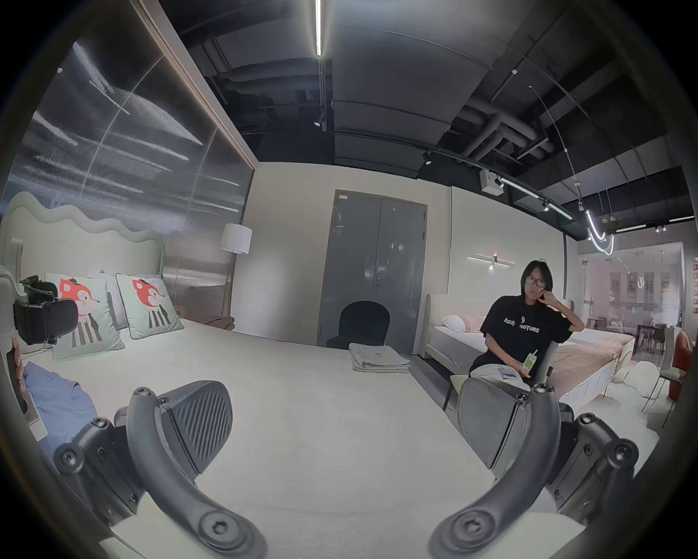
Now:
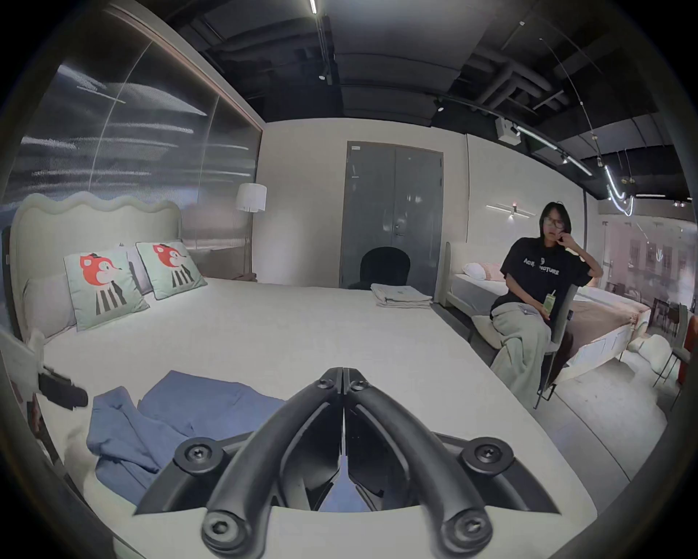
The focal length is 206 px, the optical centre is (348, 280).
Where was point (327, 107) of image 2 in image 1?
[320, 153]
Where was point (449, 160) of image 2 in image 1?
[432, 212]
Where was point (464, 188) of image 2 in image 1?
[446, 240]
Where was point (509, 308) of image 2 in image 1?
[488, 370]
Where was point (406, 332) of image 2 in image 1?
[382, 402]
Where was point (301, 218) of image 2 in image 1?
[284, 263]
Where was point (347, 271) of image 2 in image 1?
[326, 321]
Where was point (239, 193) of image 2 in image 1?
[225, 232]
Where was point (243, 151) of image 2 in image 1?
[234, 187]
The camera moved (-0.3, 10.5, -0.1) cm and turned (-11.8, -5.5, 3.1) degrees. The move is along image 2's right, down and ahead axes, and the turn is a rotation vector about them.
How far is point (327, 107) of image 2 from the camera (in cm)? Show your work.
Match in image 1: (320, 153)
Lens distortion: too large to triangulate
Depth by eye ≈ 252.6 cm
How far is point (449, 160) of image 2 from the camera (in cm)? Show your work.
Match in image 1: (432, 212)
Lens distortion: too large to triangulate
Depth by eye ≈ 259.7 cm
